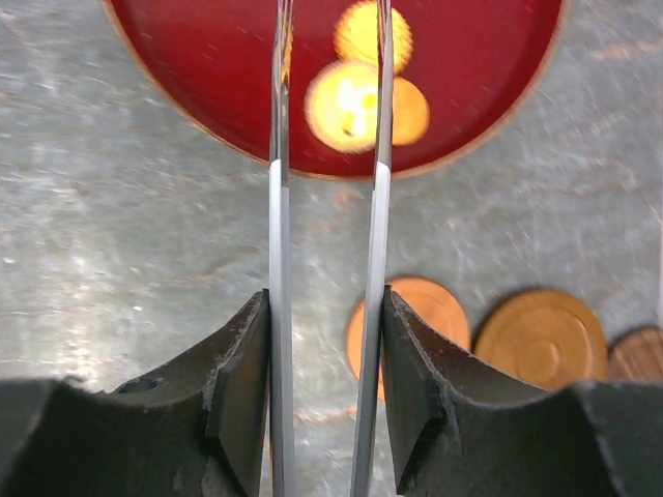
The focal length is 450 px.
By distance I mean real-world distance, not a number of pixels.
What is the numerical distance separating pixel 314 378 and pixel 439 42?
0.246m

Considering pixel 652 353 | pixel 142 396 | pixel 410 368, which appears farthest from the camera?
pixel 652 353

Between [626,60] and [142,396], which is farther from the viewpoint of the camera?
[626,60]

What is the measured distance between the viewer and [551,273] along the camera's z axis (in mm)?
336

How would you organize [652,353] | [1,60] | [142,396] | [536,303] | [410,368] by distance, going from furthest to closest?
[652,353], [536,303], [1,60], [410,368], [142,396]

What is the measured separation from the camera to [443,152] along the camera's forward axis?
29.9 cm

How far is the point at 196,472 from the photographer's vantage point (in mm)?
63

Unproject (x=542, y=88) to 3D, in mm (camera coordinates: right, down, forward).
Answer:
(155, -117, 326)

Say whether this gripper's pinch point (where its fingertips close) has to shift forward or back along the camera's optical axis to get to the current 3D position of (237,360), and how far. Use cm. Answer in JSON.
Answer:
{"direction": "back", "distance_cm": 6.1}

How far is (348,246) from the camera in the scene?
1.004 ft

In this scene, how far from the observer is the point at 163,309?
0.287 metres

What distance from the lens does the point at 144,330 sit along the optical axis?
285 mm

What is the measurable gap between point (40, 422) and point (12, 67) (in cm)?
30.9

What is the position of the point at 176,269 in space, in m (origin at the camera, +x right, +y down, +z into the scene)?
(-0.099, 0.014, 0.287)

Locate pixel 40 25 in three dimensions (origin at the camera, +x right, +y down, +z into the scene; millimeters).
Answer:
(-173, -133, 265)

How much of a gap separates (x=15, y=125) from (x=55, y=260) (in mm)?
83

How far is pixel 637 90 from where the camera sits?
0.341 metres

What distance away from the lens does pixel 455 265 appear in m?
0.321

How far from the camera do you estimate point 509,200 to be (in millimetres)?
326

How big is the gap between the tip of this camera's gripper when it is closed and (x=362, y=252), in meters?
0.161

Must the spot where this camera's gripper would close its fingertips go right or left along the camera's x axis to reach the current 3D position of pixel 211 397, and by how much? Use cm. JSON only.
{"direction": "left", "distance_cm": 1.7}

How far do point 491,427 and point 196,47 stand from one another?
0.289 meters

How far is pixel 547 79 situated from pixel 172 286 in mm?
302

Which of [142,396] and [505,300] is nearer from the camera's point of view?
[142,396]

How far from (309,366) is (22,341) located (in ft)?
0.588

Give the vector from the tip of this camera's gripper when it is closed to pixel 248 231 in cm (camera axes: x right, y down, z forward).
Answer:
(-5.3, -2.8, 14.4)
